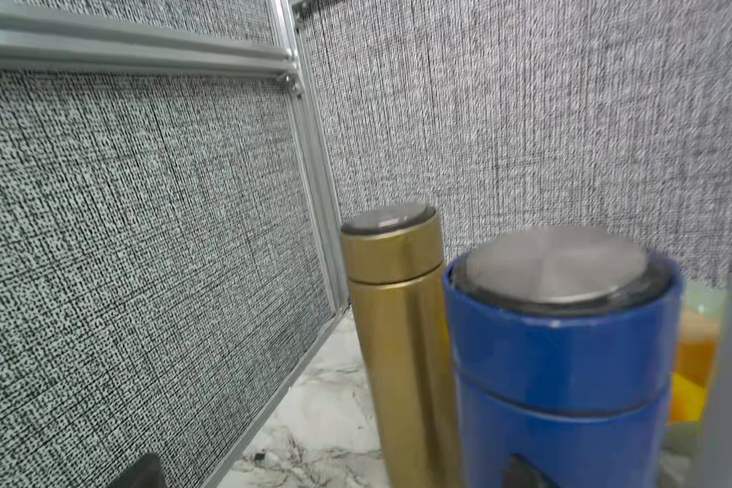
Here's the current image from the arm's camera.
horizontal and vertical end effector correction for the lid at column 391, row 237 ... Right by 3.6 cm, up by 2.2 cm
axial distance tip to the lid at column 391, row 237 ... 11.1 cm
